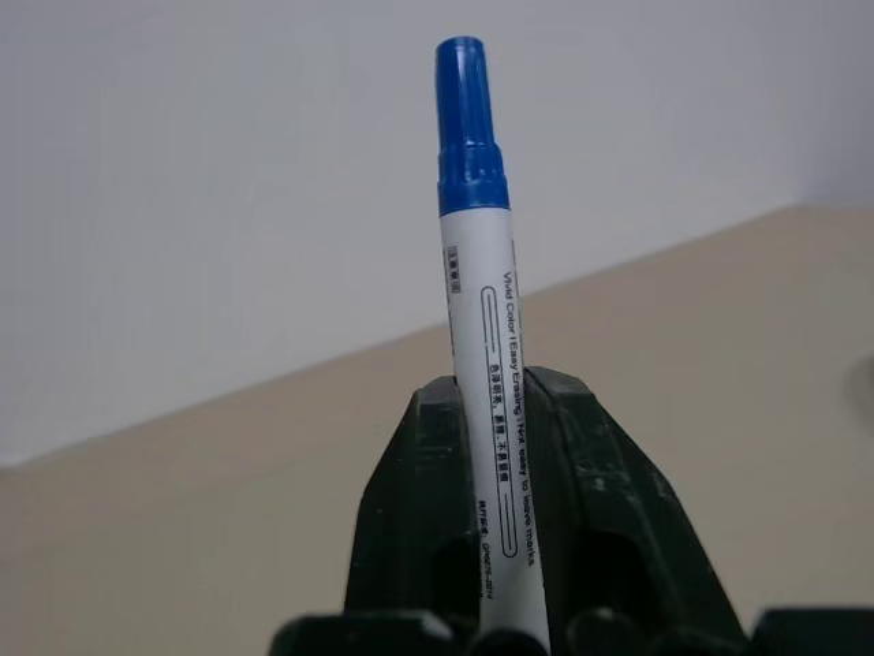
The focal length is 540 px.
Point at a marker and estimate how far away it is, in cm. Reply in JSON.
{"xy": [471, 190], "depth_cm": 9.4}
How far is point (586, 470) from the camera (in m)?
0.07
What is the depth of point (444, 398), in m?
0.08
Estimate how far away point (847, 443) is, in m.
0.32
